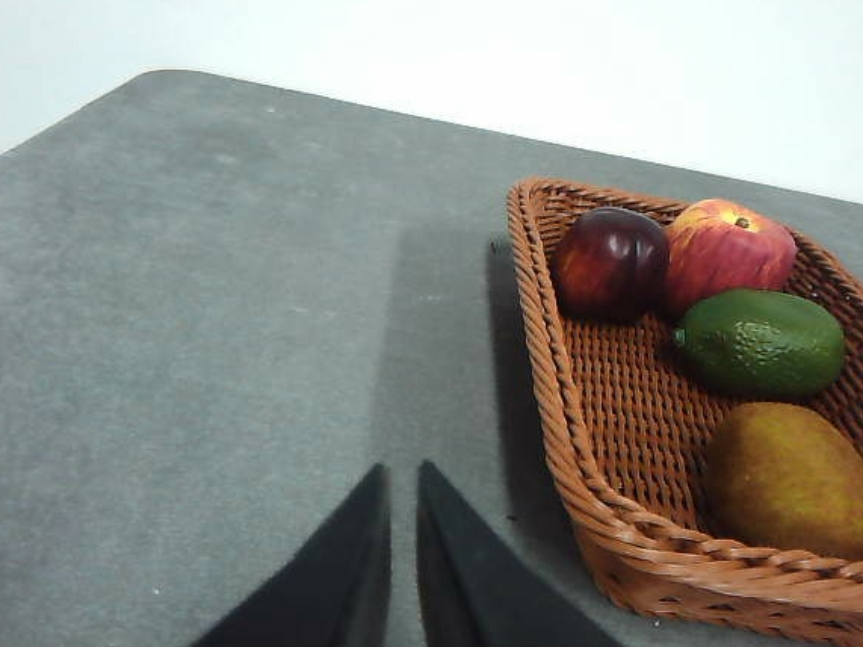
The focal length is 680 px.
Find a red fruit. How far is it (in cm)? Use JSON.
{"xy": [724, 250], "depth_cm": 36.7}
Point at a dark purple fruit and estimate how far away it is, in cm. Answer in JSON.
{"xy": [611, 262], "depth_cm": 36.4}
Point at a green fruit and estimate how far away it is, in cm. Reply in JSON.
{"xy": [759, 340], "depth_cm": 32.9}
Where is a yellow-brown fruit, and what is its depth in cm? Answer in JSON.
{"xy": [794, 481], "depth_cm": 24.6}
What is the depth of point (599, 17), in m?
0.646
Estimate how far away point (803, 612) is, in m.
0.229
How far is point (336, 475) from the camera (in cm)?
27.5
